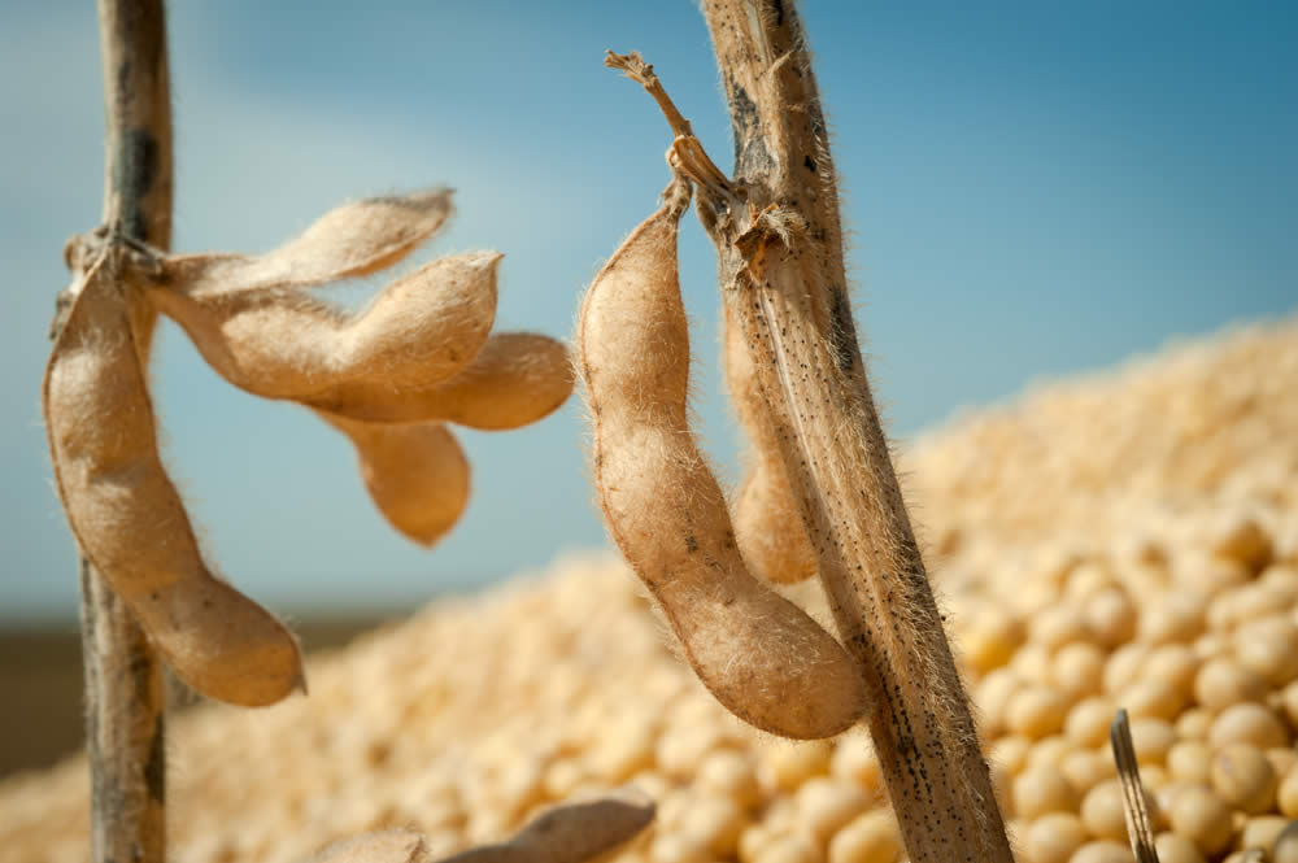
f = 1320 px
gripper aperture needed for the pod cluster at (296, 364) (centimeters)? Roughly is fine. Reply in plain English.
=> The pod cluster at (296, 364): about 5 cm.
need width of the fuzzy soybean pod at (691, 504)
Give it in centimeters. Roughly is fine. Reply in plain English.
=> Around 1 cm across.
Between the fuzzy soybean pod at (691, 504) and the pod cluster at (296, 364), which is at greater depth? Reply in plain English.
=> Farther: the pod cluster
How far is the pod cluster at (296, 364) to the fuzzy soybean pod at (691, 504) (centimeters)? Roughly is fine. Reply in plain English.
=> I'd say 4 cm.
